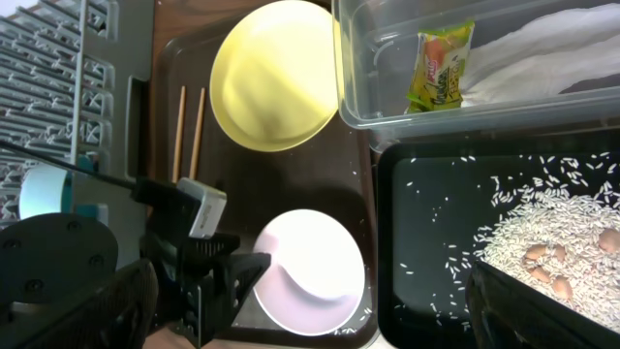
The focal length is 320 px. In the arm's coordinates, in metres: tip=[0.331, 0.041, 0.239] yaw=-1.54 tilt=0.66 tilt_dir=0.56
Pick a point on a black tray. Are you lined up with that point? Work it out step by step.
Black tray: at (414, 237)
Where the gripper would land if lowered vertically: (396, 236)
Gap right in the picture ~ 0.017 m
Gap up in the picture ~ -0.001 m
Picture right, in the arm's axes = (cos(yaw), sin(yaw)) = (cos(-1.54), sin(-1.54)) = (0.031, -1.000)
Picture up, in the arm's axes = (-sin(yaw), cos(yaw)) = (1.000, 0.031)
Move = gap right * picture right + gap up * picture up = 0.017 * (0.031, -1.000) + (-0.001) * (1.000, 0.031) = (0.000, -0.017) m
New position = tip + move = (0.331, 0.041) + (0.000, -0.017) = (0.331, 0.024) m
Length of the move = sqrt(0.000**2 + (-0.017)**2) = 0.017 m
Lined up (within 0.02 m)? 0.017 < 0.02, so yes
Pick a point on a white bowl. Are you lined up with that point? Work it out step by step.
White bowl: at (308, 289)
Where the gripper would land if lowered vertically: (396, 236)
Gap right in the picture ~ -0.096 m
Gap up in the picture ~ -0.060 m
Picture right, in the arm's axes = (cos(yaw), sin(yaw)) = (cos(-1.54), sin(-1.54)) = (0.031, -1.000)
Picture up, in the arm's axes = (-sin(yaw), cos(yaw)) = (1.000, 0.031)
Move = gap right * picture right + gap up * picture up = -0.096 * (0.031, -1.000) + (-0.060) * (1.000, 0.031) = (-0.063, 0.094) m
New position = tip + move = (0.331, 0.041) + (-0.063, 0.094) = (0.268, 0.135) m
Length of the move = sqrt((-0.063)**2 + 0.094**2) = 0.113 m
Lined up (within 0.02 m)? 0.113 >= 0.02, so no
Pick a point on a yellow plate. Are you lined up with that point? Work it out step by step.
Yellow plate: at (272, 87)
Where the gripper would land if lowered vertically: (396, 236)
Gap right in the picture ~ -0.143 m
Gap up in the picture ~ 0.177 m
Picture right, in the arm's axes = (cos(yaw), sin(yaw)) = (cos(-1.54), sin(-1.54)) = (0.031, -1.000)
Picture up, in the arm's axes = (-sin(yaw), cos(yaw)) = (1.000, 0.031)
Move = gap right * picture right + gap up * picture up = -0.143 * (0.031, -1.000) + 0.177 * (1.000, 0.031) = (0.173, 0.148) m
New position = tip + move = (0.331, 0.041) + (0.173, 0.148) = (0.504, 0.189) m
Length of the move = sqrt(0.173**2 + 0.148**2) = 0.228 m
Lined up (within 0.02 m)? 0.228 >= 0.02, so no
